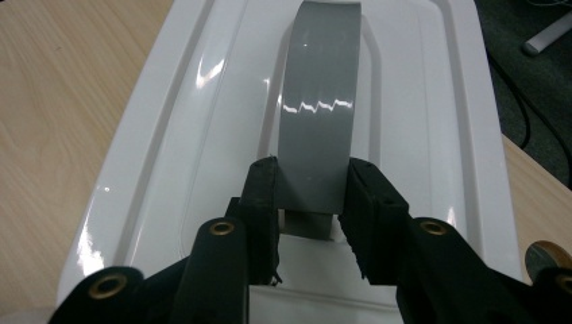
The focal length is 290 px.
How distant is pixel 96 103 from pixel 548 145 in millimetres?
1435

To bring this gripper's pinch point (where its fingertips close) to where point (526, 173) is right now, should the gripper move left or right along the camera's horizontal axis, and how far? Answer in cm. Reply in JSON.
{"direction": "right", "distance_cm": 23.4}

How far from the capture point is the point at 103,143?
258 millimetres

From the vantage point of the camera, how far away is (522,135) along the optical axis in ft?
3.641

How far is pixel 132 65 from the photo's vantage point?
294 mm

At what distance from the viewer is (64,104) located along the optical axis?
0.270 meters

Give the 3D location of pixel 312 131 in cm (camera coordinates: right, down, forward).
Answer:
(0.9, -1.0, 9.4)

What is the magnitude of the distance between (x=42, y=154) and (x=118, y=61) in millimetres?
112

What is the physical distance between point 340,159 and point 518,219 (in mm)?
272

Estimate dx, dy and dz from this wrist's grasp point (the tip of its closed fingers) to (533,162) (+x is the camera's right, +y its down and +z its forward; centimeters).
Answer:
(24.5, -0.6, 18.6)

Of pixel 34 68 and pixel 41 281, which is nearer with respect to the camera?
pixel 41 281

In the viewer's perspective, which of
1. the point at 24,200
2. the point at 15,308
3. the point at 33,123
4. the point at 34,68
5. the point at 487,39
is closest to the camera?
the point at 15,308

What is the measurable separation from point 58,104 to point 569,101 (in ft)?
5.443

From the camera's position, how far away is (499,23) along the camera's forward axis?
1.328 metres

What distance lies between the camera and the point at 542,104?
3.838 feet

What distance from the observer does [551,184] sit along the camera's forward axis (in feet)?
0.951

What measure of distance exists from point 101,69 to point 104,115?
5.4cm

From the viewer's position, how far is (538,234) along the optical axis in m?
0.267

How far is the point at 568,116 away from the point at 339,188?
1.546 meters

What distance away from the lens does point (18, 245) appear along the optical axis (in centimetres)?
22.1

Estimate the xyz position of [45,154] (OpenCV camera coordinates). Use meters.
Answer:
(-0.206, -0.006, 0.250)

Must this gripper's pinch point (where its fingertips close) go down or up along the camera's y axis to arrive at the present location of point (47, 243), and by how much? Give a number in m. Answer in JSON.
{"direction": "down", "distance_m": 0.056}

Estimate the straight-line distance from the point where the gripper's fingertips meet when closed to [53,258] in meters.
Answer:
0.223

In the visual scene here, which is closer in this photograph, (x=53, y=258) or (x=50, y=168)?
(x=53, y=258)

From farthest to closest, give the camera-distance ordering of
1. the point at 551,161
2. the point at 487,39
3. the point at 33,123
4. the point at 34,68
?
the point at 487,39 > the point at 551,161 > the point at 34,68 > the point at 33,123

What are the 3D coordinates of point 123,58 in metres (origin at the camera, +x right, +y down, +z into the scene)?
(-0.165, -0.105, 0.296)

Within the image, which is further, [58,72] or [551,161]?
[551,161]
